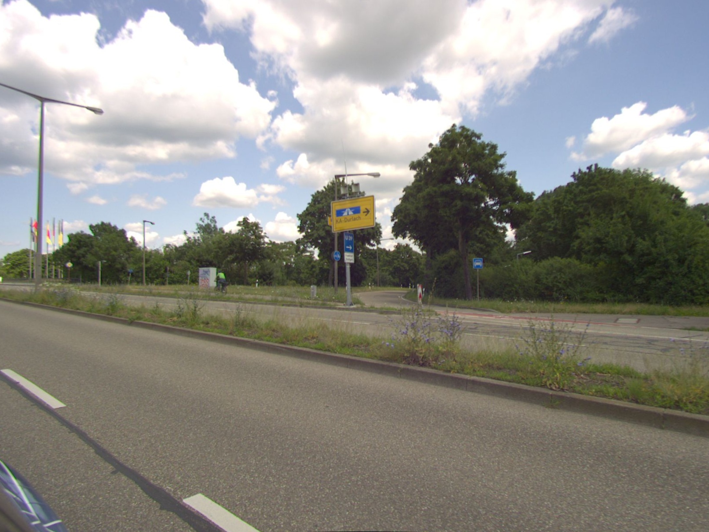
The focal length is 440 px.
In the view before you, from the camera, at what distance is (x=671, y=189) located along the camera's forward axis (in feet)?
148

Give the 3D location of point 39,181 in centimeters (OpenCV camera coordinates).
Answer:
(-1627, -424, 2332)

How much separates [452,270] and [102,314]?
2832 cm

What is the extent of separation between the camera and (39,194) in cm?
2332

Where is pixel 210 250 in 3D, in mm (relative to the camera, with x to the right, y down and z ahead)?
(-22523, -2429, 69823)

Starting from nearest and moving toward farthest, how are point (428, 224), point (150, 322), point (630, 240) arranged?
1. point (150, 322)
2. point (630, 240)
3. point (428, 224)

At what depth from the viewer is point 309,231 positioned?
56929mm

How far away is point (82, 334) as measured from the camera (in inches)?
423

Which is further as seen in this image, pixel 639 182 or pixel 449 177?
pixel 639 182

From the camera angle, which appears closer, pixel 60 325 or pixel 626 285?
pixel 60 325

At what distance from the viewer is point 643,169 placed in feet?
144

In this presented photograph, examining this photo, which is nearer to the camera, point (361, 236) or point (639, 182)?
point (639, 182)

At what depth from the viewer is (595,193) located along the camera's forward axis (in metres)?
37.1

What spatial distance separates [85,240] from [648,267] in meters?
76.1

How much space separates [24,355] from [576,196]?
4411cm

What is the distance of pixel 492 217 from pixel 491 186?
223 centimetres

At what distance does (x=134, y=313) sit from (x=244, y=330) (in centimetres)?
592

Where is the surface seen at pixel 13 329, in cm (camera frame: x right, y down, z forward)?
(-919, 167, 1220)

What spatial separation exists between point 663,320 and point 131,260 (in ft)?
251

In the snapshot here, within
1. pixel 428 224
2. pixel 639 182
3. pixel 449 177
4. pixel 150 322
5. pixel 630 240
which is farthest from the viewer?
pixel 639 182

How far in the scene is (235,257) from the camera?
65.0 m

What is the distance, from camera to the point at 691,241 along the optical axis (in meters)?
20.7

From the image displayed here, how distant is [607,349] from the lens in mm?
8487
